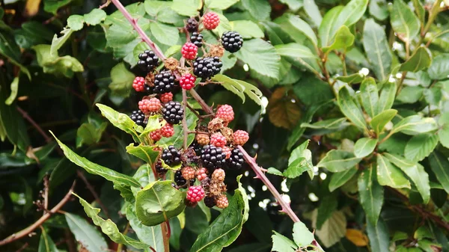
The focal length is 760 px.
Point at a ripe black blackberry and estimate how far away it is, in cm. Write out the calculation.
Pixel: (206, 66)
Endpoints: (193, 69), (222, 63)
Span in pixels = √((222 − 193)² + (69 − 63)²) = 30 px
Actual span ≈ 2.1 cm
Distance = focal length × actual span ÷ span in pixels = 760 × 2.1 ÷ 30 = 53.2 cm
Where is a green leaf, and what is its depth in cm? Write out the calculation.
Pixel: (96, 167)
Endpoints: (50, 132), (139, 186)
Span in pixels = √((139 − 50)² + (186 − 132)²) = 104 px
Actual span ≈ 7.1 cm
Distance = focal length × actual span ÷ span in pixels = 760 × 7.1 ÷ 104 = 51.9 cm
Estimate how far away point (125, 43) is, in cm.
64.5
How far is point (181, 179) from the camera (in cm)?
53.0
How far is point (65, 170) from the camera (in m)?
0.738
